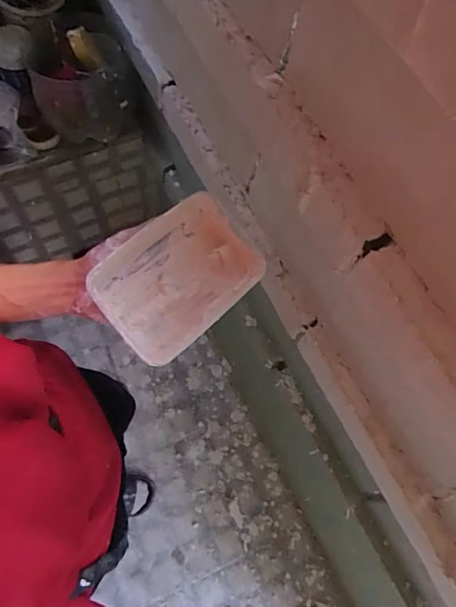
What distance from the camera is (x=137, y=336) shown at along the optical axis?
0.46m

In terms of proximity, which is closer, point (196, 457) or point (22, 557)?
point (22, 557)

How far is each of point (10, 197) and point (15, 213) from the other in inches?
2.49

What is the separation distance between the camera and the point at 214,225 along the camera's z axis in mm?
512

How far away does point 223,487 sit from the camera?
1.47 metres

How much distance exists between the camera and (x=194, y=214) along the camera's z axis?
511 millimetres

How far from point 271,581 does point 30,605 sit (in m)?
1.29

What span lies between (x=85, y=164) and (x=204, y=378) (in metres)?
0.78

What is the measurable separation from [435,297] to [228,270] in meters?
0.25

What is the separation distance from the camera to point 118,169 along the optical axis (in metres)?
1.33

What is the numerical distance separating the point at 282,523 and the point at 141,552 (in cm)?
44.1

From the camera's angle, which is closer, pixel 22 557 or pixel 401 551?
pixel 22 557

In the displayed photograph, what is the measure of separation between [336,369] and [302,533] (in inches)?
35.01

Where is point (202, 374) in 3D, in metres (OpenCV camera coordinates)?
(-0.087, 0.244, 1.583)

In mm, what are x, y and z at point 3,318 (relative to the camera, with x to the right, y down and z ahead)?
(-225, 15, 465)

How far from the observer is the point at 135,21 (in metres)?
1.03

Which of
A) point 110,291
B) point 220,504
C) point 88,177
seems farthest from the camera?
point 220,504

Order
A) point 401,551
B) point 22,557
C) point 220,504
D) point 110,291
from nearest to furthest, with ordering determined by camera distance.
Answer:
point 22,557 < point 110,291 < point 401,551 < point 220,504

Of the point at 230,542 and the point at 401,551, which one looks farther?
the point at 230,542

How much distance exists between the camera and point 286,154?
2.214ft

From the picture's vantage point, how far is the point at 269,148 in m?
0.71

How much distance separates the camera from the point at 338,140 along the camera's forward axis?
591 mm

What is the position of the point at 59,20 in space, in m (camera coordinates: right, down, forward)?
(-0.398, -0.669, 1.090)
